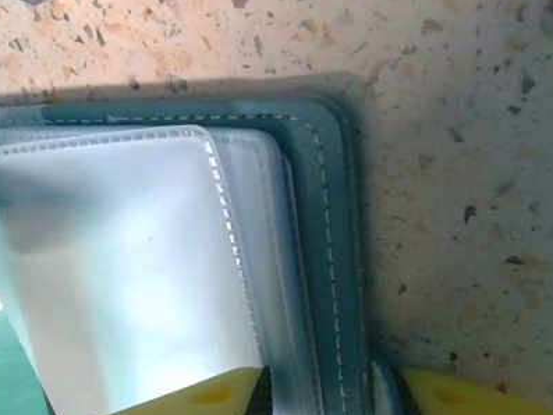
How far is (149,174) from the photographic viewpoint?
0.086m

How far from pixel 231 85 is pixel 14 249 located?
0.054 meters

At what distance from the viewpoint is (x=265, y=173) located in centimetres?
7.8

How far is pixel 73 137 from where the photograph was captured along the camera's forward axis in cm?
9.1

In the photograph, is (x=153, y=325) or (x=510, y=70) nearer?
(x=510, y=70)

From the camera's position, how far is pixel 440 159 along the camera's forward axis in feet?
0.236

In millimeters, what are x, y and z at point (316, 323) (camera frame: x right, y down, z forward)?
(6, 18, 87)

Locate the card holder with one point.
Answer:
(328, 213)

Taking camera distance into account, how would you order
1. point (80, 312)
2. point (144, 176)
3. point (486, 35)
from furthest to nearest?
point (80, 312) > point (144, 176) > point (486, 35)

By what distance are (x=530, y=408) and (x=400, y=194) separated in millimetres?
34

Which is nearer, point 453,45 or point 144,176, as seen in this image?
point 453,45

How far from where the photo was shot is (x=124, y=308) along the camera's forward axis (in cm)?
10.3

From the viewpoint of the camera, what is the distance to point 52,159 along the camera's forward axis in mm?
94

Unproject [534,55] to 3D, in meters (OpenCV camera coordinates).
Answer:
(0.030, -0.018, 0.061)

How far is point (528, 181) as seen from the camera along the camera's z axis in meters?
0.068

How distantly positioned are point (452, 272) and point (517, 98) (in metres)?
0.027

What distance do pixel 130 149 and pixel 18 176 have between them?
0.026 metres

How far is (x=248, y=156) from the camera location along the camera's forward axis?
0.254 ft
